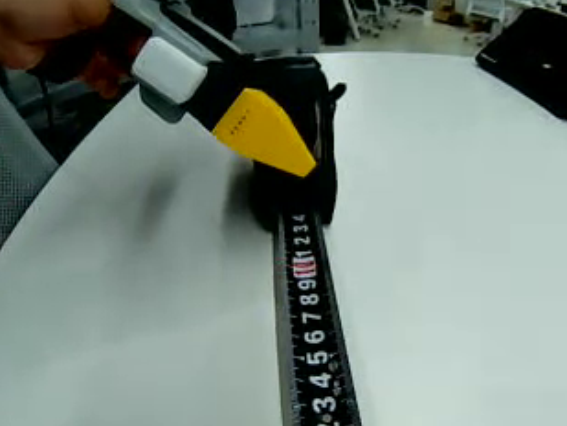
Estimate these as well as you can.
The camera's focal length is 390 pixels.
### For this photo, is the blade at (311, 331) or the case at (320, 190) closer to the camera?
The blade is closer.

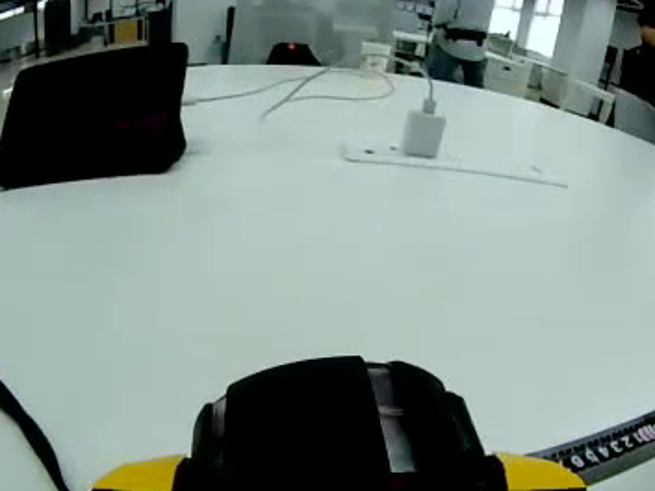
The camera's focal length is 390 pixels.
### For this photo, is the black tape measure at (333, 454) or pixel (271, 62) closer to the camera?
The black tape measure at (333, 454) is closer.

